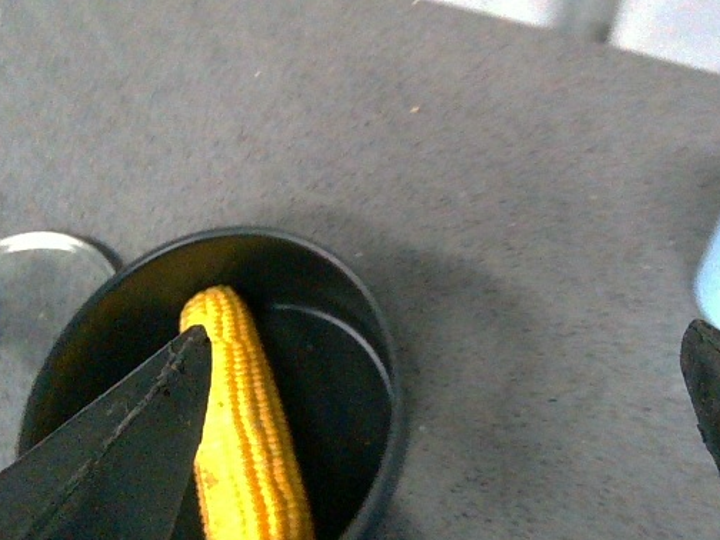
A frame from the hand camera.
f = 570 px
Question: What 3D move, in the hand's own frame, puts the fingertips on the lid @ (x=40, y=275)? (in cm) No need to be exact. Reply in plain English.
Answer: Measured from the fingertips in gripper coordinates, the lid @ (x=40, y=275) lies 25 centimeters left, 16 centimeters down and 23 centimeters forward.

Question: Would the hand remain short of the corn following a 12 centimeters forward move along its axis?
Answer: No

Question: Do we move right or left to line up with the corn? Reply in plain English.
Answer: The corn lies to the gripper's left.

